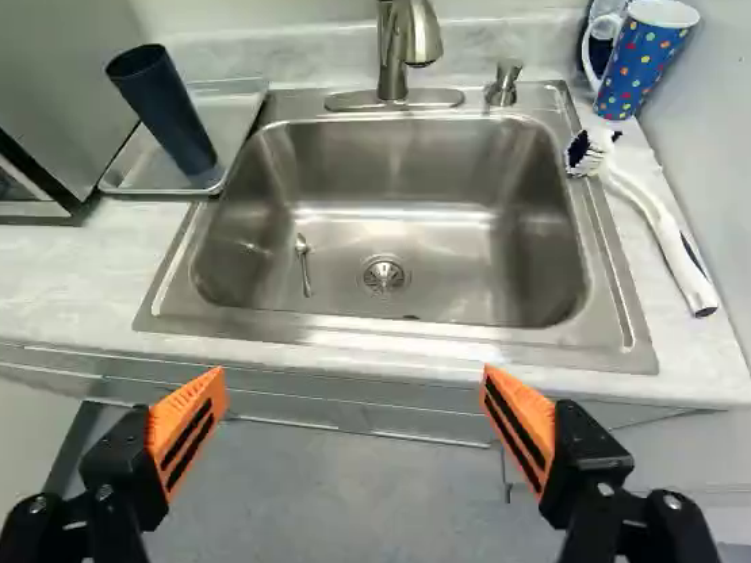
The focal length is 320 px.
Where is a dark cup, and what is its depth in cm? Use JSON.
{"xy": [144, 73], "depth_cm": 42.0}
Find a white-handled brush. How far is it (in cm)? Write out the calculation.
Position in the image: (589, 157)
Edge pixels: (577, 134), (715, 290)
Span in pixels = √((715 − 577)² + (290 − 134)²) = 208 px
Real span ≈ 26.0 cm
Depth = focal length × real span ÷ span in pixels = 320 × 26.0 ÷ 208 = 40.0 cm
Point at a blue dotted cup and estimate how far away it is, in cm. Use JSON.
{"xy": [655, 26], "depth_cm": 39.8}
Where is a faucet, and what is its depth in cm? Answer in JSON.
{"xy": [409, 29], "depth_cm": 35.4}
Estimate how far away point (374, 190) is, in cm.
72.0
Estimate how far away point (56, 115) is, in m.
0.468
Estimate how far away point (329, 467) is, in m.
1.093
